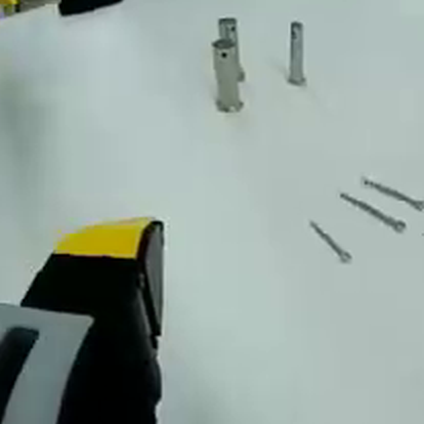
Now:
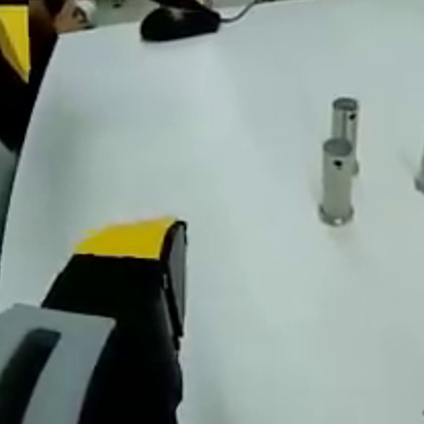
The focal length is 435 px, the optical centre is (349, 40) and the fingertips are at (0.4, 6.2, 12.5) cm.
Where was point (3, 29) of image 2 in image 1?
out of view
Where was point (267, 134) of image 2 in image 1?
[176, 74]
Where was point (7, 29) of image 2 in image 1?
out of view
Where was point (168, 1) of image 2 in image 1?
out of view
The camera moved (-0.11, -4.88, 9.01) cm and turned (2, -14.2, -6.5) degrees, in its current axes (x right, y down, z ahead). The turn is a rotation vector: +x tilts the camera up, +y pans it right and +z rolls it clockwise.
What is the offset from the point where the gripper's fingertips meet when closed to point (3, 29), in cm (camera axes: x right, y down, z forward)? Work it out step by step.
Same point in image 1: out of view, so can't triangulate
Depth by eye ≈ 20.0 cm
Right of the camera ≈ -20.9 cm
Down from the camera ≈ -0.7 cm
Offset = (right, down, depth) - fingertips = (-20.9, -0.7, 20.0) - (0.4, 6.2, 12.5) = (-21.3, -6.9, 7.5) cm
Between the fingers? no
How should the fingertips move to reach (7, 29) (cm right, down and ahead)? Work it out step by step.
Same point in image 1: out of view, so can't triangulate
Depth by eye ≈ 20.1 cm
Right of the camera ≈ -20.6 cm
Down from the camera ≈ -0.7 cm
Offset = (right, down, depth) - fingertips = (-20.6, -0.7, 20.1) - (0.4, 6.2, 12.5) = (-21.0, -6.9, 7.6) cm
Between the fingers? no
